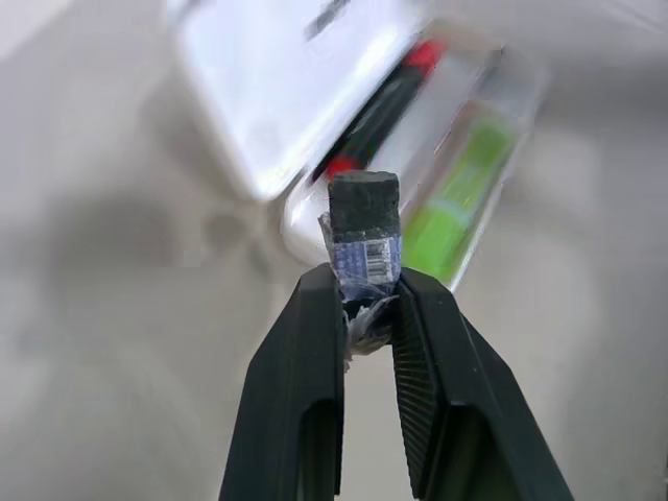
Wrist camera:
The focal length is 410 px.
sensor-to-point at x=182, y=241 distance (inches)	7.6
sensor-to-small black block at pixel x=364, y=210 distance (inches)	3.5
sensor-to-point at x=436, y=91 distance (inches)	9.4
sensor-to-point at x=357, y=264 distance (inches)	3.5
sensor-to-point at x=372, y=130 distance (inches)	8.3
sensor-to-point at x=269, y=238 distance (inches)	7.8
